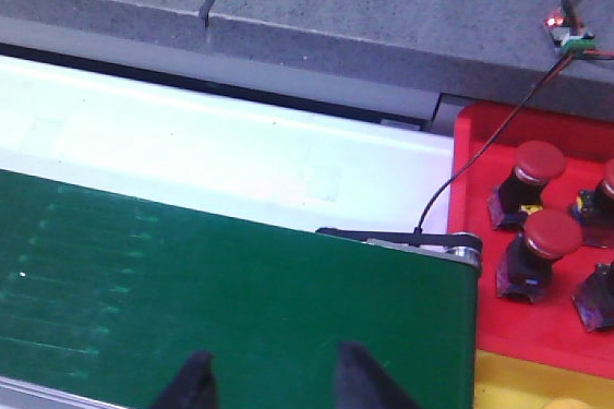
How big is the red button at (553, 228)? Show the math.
Physical span ≈ 3.5 cm
Endpoints: (553, 209), (553, 257)
Apparent span = 257 - 209 = 48 px
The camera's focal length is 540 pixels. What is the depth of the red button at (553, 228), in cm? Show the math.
Distance = focal length · physical span / apparent span = 540 · 3.5 / 48 = 39.4 cm
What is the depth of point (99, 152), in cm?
51.4
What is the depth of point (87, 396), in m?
0.313
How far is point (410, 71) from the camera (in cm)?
47.1
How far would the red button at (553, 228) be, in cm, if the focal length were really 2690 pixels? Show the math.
Distance = focal length · physical span / apparent span = 2690 · 3.5 / 48 = 196.1 cm
